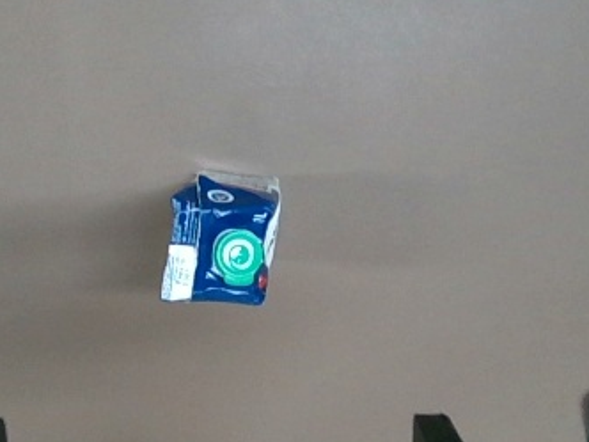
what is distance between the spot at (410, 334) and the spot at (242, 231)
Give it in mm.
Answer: Approximately 286 mm
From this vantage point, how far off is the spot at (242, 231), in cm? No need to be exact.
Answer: Approximately 45 cm
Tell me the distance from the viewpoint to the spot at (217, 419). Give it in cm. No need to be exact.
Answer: Approximately 68 cm
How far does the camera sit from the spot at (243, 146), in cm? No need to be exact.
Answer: Approximately 63 cm
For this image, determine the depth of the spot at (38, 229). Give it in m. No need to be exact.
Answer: Approximately 0.63 m
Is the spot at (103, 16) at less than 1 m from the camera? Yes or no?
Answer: Yes
